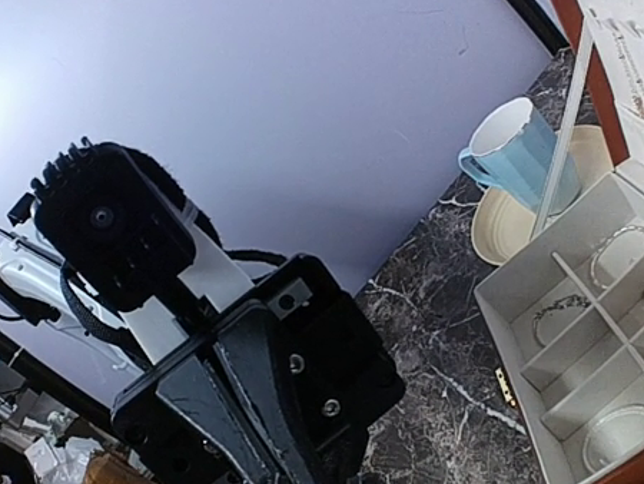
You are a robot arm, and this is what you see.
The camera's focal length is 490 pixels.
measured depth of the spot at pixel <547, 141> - 17.0 in
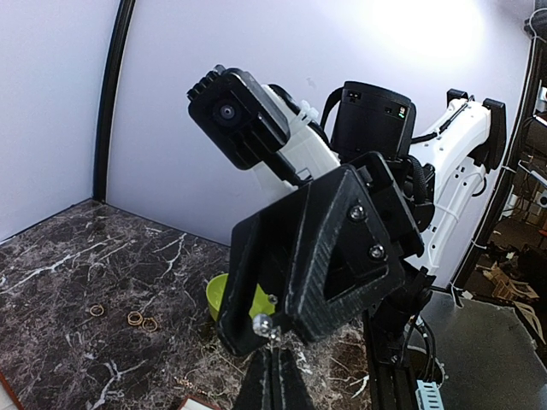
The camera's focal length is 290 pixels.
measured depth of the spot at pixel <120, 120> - 27.3 in
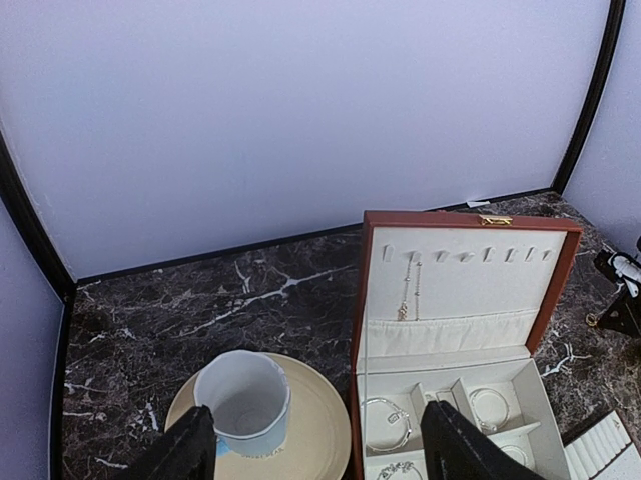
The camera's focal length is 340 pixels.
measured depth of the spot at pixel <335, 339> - 17.3 in
